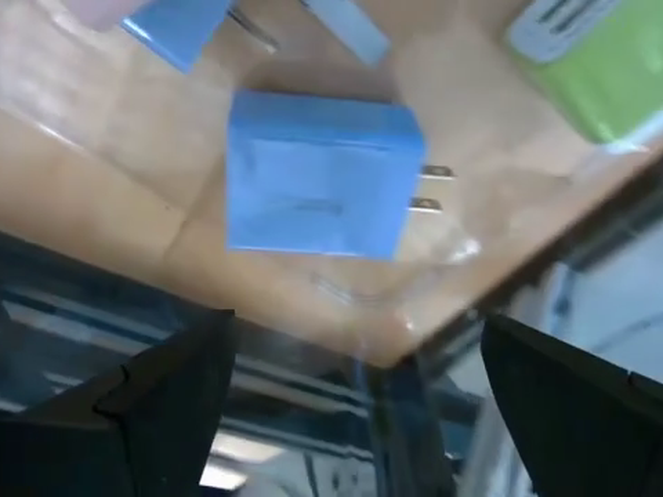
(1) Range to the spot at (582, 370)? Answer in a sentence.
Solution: It's 74 millimetres away.
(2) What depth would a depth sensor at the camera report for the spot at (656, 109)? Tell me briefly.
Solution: Approximately 120 millimetres.
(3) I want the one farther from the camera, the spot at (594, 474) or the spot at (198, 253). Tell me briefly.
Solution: Farther: the spot at (198, 253)
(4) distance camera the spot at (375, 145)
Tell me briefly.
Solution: Close to 123 millimetres.
